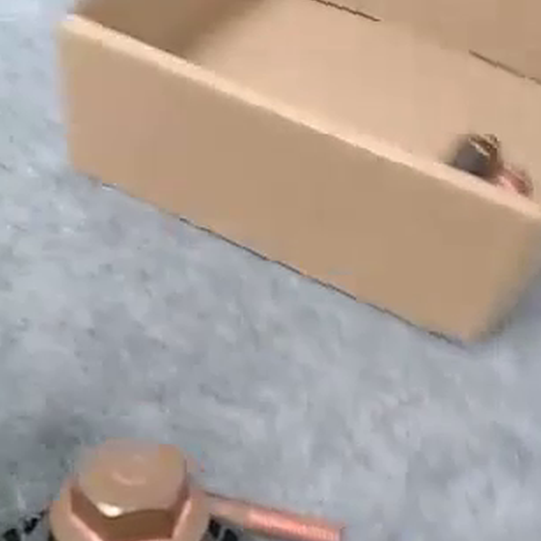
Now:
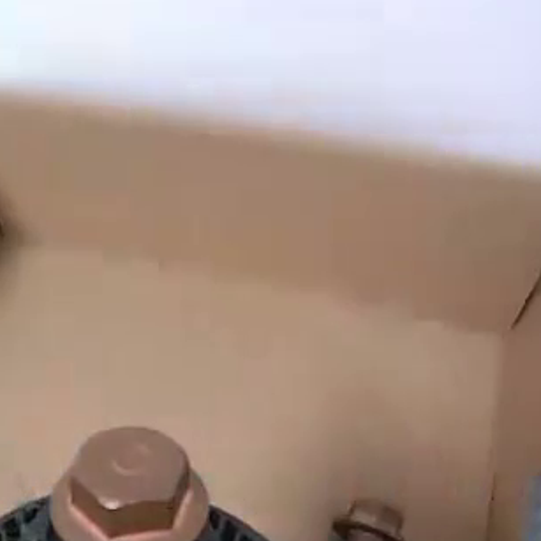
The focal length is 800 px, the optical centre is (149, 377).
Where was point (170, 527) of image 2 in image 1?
moved
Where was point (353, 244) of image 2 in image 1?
[498, 0]
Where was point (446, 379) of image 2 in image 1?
[538, 105]
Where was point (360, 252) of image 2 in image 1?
[501, 8]
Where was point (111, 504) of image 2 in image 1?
moved
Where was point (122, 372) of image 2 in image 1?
[318, 55]
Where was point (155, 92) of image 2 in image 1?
out of view
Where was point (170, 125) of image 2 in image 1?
out of view
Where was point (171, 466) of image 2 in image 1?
moved
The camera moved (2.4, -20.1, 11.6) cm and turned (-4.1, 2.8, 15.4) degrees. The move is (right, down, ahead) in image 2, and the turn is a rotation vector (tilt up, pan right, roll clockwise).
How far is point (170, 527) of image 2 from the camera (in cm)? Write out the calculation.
In image 1: it moved, so can't triangulate
Depth: about 11.8 cm
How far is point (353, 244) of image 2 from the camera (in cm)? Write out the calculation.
In image 1: (498, 0)
Lens distortion: small
Without the rotation = (498, 0) rotated by (4.1, -2.8, -15.4) degrees = (344, -142)
Disparity in y = -142 - 244 = -386 px
Pixels from centre = -142 - 377 = -519 px
Depth = (focal length * move down - pixels from centre * move ahead) / disparity = (800 * (-20.1) - (-519) * 11.6) / (-386) = (-16080 - (-6020.4)) / (-386) = -10059.6 / (-386) = 26.1 cm
